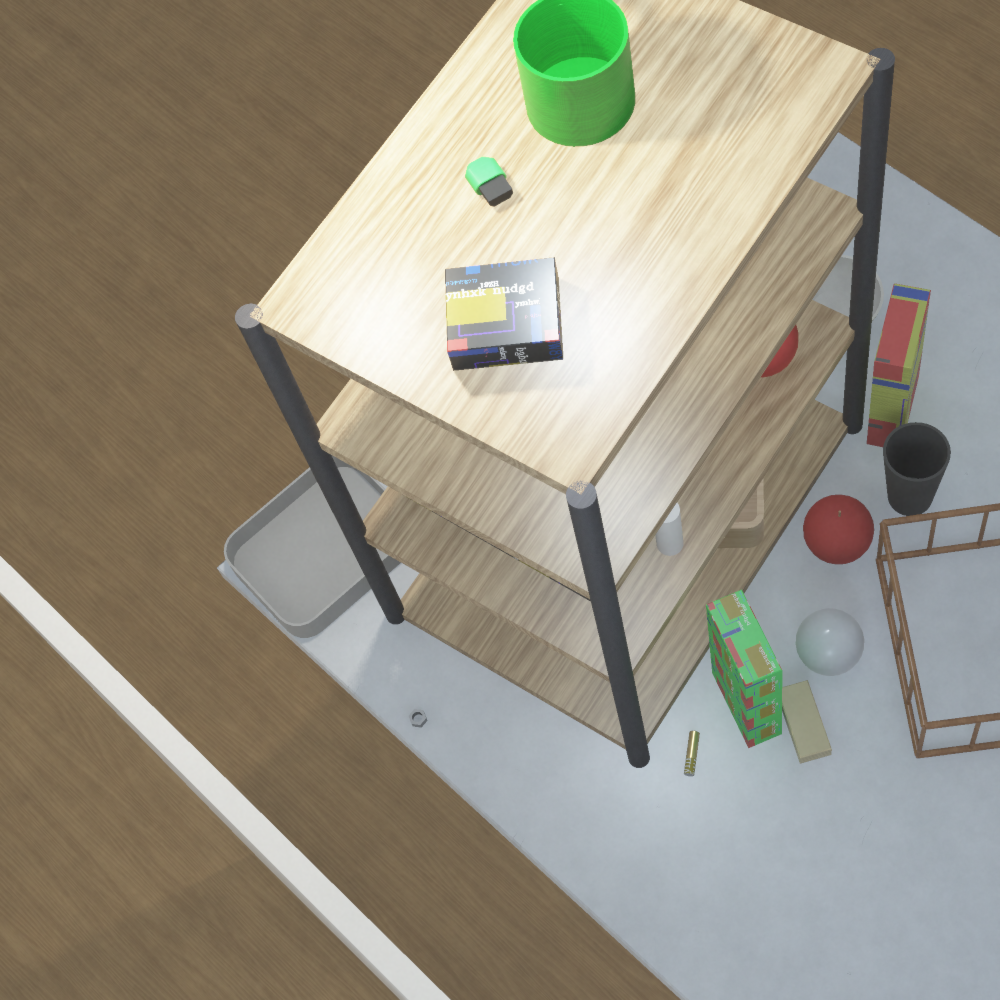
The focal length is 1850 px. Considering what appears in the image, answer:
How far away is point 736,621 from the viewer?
66.27 inches

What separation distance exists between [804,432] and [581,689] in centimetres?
36.4

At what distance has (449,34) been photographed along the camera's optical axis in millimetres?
3173

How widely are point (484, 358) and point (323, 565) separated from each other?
0.678 metres

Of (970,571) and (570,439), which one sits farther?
(970,571)

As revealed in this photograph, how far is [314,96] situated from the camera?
3.155m

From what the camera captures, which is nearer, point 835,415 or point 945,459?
point 945,459

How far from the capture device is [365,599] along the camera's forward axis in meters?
1.945

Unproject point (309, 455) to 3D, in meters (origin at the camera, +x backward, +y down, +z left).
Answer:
(-1.579, -0.038, 0.163)

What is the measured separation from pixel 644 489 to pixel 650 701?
39.5 centimetres

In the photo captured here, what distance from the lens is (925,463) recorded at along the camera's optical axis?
1.885 meters

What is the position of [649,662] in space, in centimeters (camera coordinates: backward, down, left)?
(-185.6, 16.3, -15.0)

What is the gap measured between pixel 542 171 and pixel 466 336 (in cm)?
17.0

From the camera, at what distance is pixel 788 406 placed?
1.739 meters

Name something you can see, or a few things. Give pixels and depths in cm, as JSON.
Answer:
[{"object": "ball", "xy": [830, 642], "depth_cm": 178.8}, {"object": "tray", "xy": [304, 553], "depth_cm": 197.5}]

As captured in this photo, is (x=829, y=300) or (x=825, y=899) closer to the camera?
(x=825, y=899)

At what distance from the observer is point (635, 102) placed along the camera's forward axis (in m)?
1.431

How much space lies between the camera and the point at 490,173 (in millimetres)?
1401
